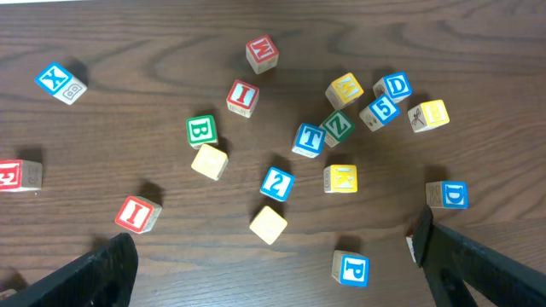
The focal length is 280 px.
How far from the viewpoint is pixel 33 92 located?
33.2 centimetres

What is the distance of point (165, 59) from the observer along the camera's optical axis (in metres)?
0.353

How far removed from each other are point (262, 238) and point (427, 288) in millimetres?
251

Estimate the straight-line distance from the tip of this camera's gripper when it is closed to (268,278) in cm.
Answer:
24.5

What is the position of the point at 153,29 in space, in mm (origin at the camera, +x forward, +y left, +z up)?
(360, 152, 161)

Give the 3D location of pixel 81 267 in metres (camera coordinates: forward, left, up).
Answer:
(0.069, 0.047, -0.029)

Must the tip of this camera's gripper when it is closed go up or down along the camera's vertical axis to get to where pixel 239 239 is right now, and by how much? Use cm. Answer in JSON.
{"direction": "down", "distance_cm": 6.6}

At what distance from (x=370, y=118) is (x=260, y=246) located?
204 millimetres

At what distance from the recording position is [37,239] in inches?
11.88

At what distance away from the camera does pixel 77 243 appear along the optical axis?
304mm

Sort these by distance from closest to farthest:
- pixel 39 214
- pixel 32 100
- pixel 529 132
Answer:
pixel 39 214 → pixel 32 100 → pixel 529 132

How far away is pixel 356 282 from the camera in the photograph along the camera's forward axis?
0.956 ft

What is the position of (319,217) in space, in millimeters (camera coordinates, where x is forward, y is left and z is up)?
(331, -59, -79)

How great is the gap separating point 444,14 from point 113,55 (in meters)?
0.464

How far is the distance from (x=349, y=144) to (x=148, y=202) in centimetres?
24.6

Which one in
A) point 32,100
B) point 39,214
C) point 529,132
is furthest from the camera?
point 529,132

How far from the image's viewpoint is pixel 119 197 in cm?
31.7

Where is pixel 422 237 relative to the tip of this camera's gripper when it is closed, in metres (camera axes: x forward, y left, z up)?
(-0.007, -0.049, 0.008)

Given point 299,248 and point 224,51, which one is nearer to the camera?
point 299,248

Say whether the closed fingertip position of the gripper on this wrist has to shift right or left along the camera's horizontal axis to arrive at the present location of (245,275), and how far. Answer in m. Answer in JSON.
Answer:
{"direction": "left", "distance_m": 0.028}

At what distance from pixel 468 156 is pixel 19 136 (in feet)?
1.831

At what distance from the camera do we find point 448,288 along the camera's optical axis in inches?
3.18

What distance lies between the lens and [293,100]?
0.357 metres

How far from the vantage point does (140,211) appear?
0.941 ft

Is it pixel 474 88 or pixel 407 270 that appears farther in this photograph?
pixel 474 88

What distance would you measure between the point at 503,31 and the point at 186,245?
0.533 metres

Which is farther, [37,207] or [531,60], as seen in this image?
[531,60]
